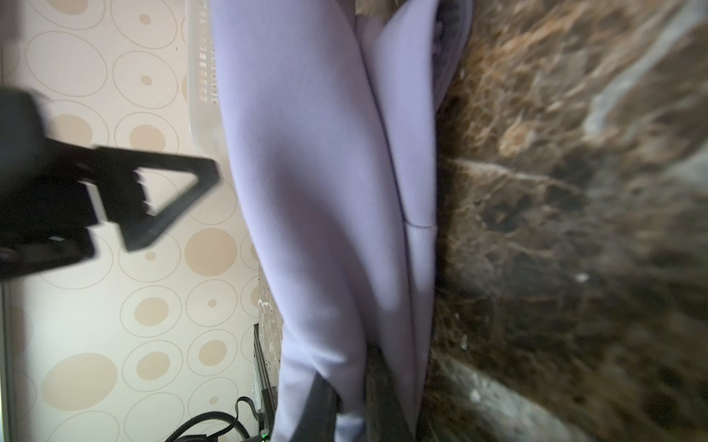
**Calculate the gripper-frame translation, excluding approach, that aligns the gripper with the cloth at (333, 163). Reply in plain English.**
Translate 0.6 cm to the left and 7.0 cm up.

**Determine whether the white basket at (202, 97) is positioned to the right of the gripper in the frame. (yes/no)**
no

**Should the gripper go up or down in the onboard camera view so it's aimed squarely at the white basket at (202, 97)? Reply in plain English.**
Move the hand up.

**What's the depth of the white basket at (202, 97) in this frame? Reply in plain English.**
Looks like 33.5 cm.

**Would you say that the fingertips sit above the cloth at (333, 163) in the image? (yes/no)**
No.

